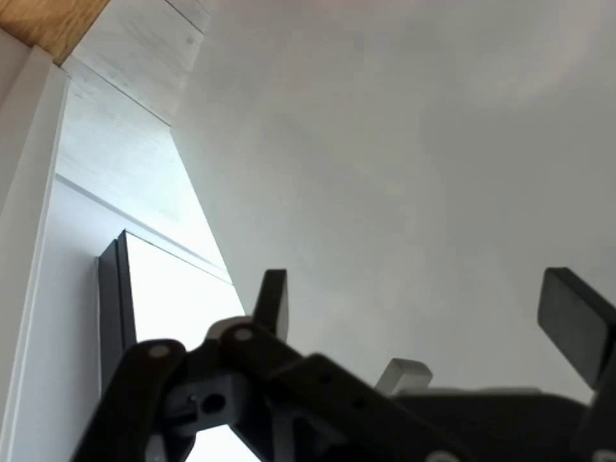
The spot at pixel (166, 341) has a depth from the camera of 11.2cm.
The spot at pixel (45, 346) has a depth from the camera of 60.2cm.
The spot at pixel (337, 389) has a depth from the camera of 8.8cm.
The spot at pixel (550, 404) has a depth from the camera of 9.1cm.
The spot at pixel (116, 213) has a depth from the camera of 104.1cm.
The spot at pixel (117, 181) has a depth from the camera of 108.8cm.
